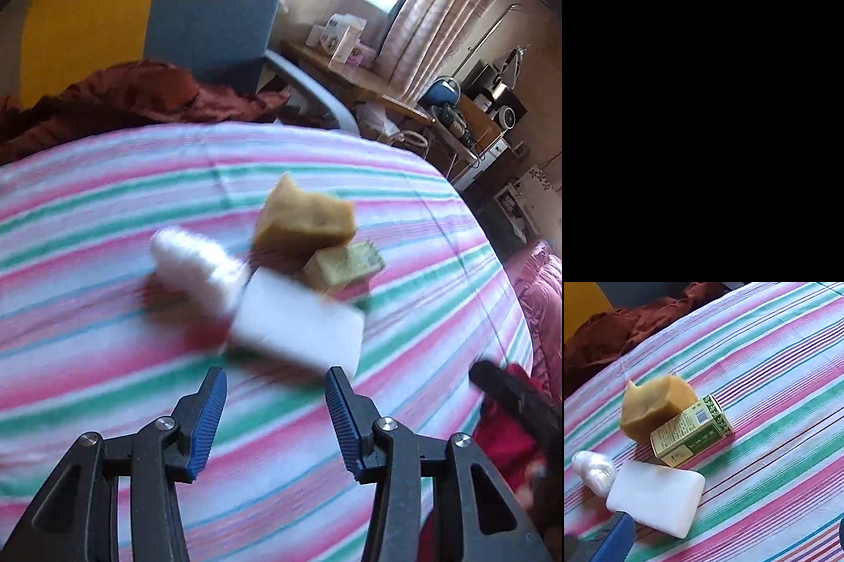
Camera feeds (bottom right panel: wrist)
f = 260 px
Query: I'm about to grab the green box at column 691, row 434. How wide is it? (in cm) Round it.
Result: 4
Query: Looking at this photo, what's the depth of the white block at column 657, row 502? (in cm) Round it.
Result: 21
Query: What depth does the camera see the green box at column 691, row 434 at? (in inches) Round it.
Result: 9
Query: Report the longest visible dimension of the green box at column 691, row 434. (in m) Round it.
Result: 0.07
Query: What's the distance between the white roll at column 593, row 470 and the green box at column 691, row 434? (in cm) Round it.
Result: 12
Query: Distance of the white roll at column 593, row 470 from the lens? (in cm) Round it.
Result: 24
